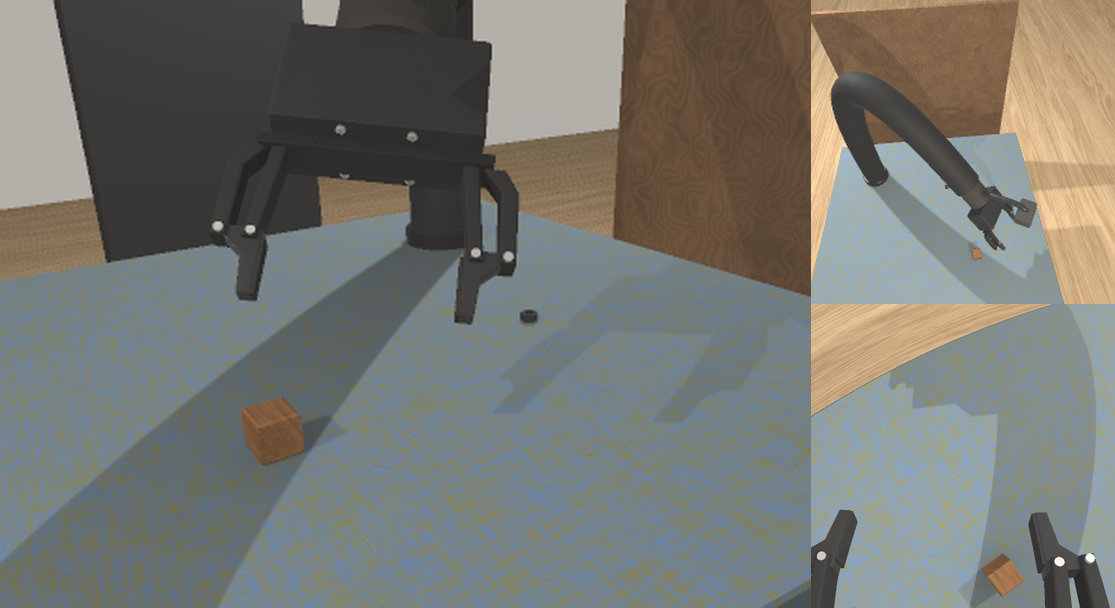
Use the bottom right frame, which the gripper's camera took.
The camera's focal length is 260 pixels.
Q: Is the surface at column 1084, row 495 in excess of 20 cm from the lens?
[1] Yes
[2] No
A: [1] Yes
Q: Say how far the cube at column 1003, row 574 is from the surface at column 951, row 446.
[1] 19.4 cm
[2] 13.0 cm
A: [2] 13.0 cm
Q: The surface at column 921, row 528 to the surface at column 925, row 330, how far?
[1] 89.0 cm
[2] 41.5 cm
A: [1] 89.0 cm
Q: I need to know which is nearer the camera, the surface at column 925, row 330 or the surface at column 921, row 528.
[1] the surface at column 925, row 330
[2] the surface at column 921, row 528
A: [2] the surface at column 921, row 528
Q: Determine whether the cube at column 1003, row 574 is positioned farther from the camera than the surface at column 1012, row 502.
[1] No
[2] Yes
A: [1] No
